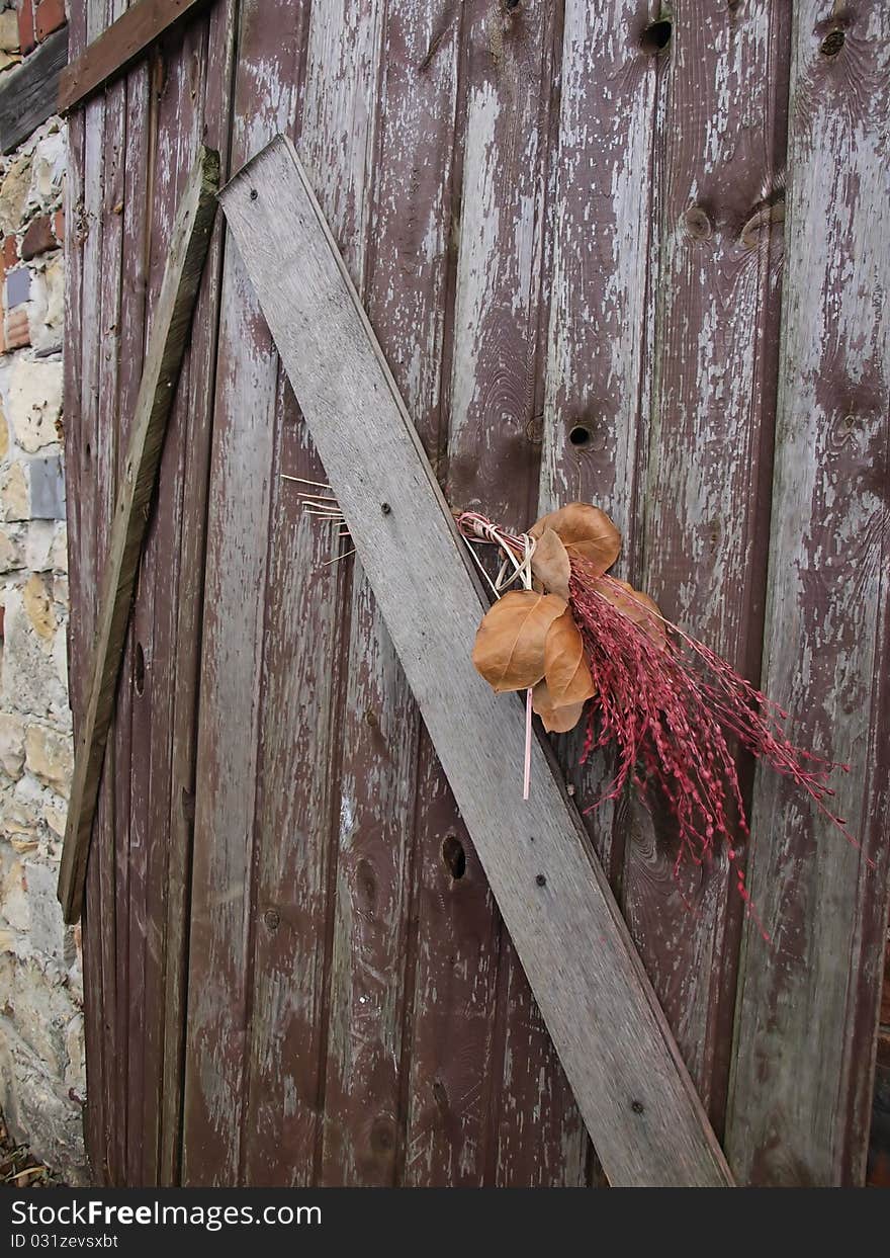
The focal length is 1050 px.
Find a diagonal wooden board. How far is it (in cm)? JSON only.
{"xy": [461, 702], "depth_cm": 109.7}
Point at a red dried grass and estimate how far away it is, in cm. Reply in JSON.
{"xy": [683, 724], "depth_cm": 91.4}
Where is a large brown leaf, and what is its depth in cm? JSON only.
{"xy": [516, 640], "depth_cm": 96.4}
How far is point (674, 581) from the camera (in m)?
0.999
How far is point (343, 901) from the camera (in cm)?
125.7
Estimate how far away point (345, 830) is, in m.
1.255
